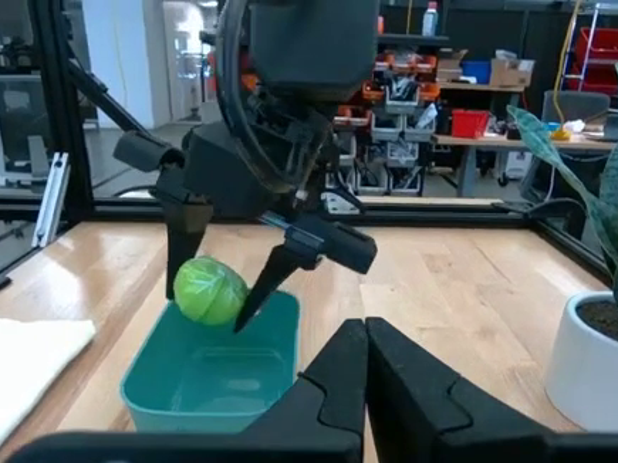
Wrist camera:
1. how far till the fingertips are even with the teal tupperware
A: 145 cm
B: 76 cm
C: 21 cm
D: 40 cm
C
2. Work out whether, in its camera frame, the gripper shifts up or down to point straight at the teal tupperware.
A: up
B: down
B
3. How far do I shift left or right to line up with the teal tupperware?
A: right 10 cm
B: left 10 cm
B
